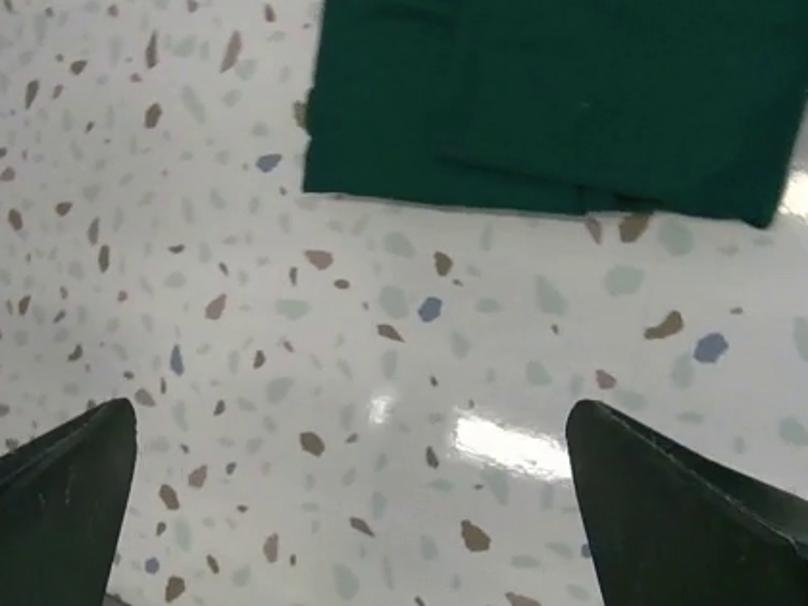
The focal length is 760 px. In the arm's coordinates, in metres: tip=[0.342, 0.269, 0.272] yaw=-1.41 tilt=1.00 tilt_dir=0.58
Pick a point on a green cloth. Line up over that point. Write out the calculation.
Green cloth: at (576, 35)
Spot straight below the gripper: (640, 364)
Offset right in the picture ≈ -0.018 m
Offset up in the picture ≈ 0.150 m
Picture right, in the arm's axes = (cos(yaw), sin(yaw)) = (cos(-1.41), sin(-1.41)) = (0.160, -0.987)
Picture up, in the arm's axes = (-sin(yaw), cos(yaw)) = (0.987, 0.160)
Move = offset right × picture right + offset up × picture up = -0.018 × (0.160, -0.987) + 0.150 × (0.987, 0.160) = (0.145, 0.042) m
Target = tip + move = (0.342, 0.269) + (0.145, 0.042) = (0.487, 0.311) m
Length of the move = √(0.145² + 0.042²) = 0.151 m
Already lined up (within 0.02 m)? 0.151 ≥ 0.02, so no
